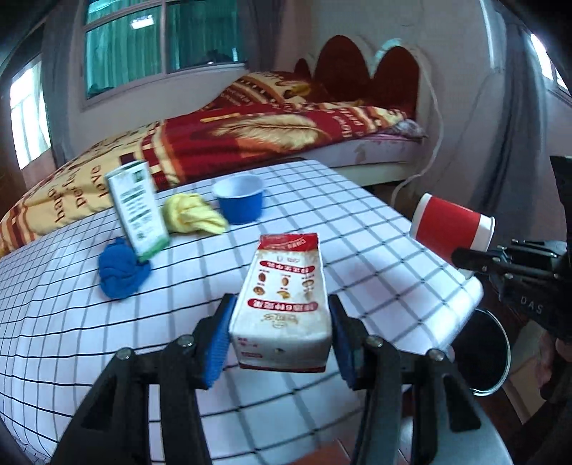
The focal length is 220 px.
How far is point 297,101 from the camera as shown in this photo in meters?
1.150

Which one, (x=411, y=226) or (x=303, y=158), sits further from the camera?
(x=303, y=158)

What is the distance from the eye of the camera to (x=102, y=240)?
31.0 centimetres

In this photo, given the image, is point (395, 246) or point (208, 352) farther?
point (395, 246)

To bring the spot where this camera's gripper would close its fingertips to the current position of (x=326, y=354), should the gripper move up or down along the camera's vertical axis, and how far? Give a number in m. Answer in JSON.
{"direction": "down", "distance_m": 0.020}

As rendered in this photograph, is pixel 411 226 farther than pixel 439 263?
No

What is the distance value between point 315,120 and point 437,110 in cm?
67.8

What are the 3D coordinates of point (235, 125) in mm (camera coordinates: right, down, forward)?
(-128, -339, 553)

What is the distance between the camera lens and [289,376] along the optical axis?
153mm

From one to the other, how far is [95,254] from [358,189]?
50.6 centimetres

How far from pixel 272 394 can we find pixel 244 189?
0.964 feet

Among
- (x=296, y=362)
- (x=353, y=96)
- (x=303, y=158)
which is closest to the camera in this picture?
(x=296, y=362)

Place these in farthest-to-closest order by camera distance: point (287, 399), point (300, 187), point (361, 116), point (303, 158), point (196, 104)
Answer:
point (196, 104) > point (361, 116) > point (303, 158) > point (300, 187) > point (287, 399)

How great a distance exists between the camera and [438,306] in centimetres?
18.4

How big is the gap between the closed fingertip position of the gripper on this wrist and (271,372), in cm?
7.6

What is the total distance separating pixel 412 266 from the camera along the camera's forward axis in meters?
0.234

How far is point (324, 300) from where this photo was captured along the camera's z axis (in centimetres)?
11.4

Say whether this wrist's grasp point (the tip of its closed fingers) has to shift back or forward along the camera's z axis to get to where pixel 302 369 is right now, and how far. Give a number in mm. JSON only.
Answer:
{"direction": "back", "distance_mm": 26}

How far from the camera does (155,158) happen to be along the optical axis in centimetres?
45.4

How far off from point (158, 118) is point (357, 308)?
78.79 inches

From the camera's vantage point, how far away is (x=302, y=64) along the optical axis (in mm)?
1427

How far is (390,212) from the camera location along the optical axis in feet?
1.081

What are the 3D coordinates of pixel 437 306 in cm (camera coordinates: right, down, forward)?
(17.3, 6.8, 18.5)

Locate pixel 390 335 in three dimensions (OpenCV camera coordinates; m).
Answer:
(0.104, 0.086, 0.171)

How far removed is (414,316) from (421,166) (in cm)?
105.2

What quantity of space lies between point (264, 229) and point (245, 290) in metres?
0.196

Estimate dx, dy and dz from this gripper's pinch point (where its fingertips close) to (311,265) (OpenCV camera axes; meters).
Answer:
(0.022, -0.019, 0.016)
